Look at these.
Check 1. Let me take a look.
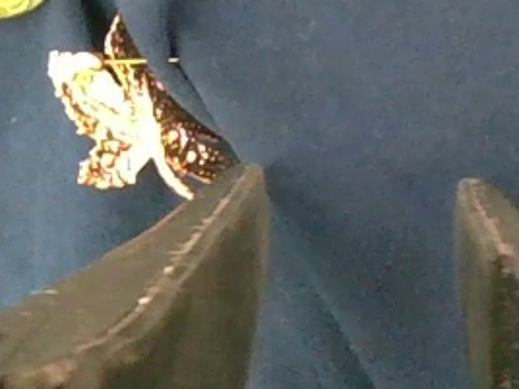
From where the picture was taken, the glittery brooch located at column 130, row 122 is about 15.7 centimeters away.
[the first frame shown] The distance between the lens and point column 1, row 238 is 18.8 centimeters.
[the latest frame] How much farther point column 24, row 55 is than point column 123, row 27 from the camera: 2.6 centimeters.
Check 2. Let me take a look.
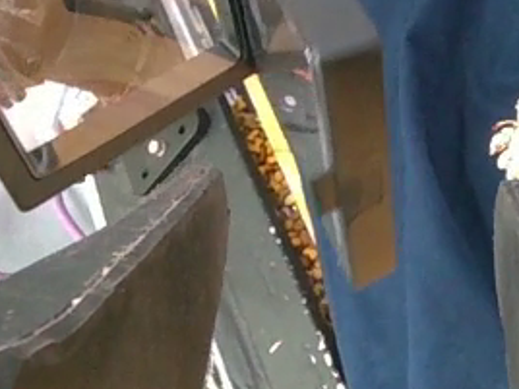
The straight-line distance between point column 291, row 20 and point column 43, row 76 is 6.5 centimeters.
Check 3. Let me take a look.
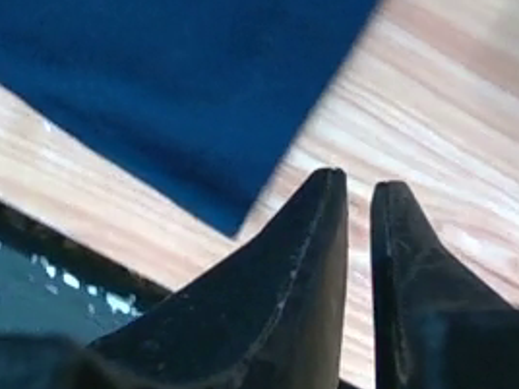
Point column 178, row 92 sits 22.6 centimeters from the camera.
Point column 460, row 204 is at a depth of 21.9 centimeters.
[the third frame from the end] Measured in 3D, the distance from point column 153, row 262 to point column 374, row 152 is 7.3 centimeters.
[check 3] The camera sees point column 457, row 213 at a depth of 22.1 centimeters.
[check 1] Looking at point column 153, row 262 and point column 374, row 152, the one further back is point column 374, row 152.
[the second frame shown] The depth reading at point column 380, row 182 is 14.1 centimeters.
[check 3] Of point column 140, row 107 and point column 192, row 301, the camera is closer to point column 192, row 301.
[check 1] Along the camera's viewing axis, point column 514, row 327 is 8.3 centimeters out.
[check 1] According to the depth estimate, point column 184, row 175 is 16.4 centimeters from the camera.
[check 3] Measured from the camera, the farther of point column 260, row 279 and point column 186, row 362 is point column 260, row 279.
